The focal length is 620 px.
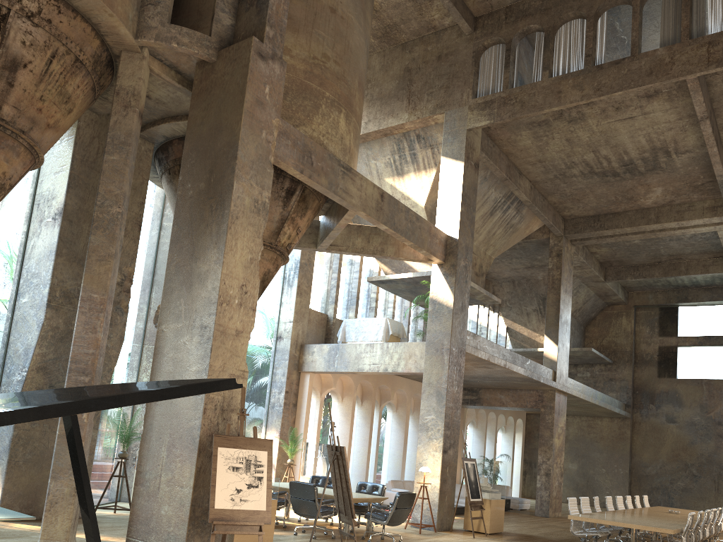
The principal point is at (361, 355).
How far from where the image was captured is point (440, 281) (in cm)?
1359

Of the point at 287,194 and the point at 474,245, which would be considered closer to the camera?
the point at 287,194

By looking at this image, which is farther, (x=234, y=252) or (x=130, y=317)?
(x=130, y=317)

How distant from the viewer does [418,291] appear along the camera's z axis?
17971mm

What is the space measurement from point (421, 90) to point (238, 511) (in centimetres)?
1175

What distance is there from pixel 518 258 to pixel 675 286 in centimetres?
809

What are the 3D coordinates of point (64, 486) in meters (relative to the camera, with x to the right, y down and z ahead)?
(-3.48, 1.55, 7.28)

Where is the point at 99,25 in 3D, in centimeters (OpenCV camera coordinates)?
(-322, -404, 761)

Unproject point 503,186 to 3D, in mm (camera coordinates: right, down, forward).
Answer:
(3994, -4724, 17418)

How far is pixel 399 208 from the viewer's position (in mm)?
12084

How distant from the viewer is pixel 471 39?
14248 mm

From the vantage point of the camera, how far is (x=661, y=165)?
51.9 feet

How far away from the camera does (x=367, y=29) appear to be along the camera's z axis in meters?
11.7

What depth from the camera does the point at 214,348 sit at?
7191 millimetres

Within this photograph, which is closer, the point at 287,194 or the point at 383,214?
the point at 287,194

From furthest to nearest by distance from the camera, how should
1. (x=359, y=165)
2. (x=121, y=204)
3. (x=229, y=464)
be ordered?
(x=359, y=165) → (x=121, y=204) → (x=229, y=464)

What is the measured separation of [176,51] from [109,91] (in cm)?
160

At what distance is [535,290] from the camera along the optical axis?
82.1 ft

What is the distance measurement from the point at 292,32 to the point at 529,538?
1060cm

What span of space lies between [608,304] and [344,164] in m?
20.2

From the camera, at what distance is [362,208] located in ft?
36.4

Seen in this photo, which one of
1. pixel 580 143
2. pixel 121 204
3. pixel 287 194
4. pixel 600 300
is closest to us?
pixel 121 204

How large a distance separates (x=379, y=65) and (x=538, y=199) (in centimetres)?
590
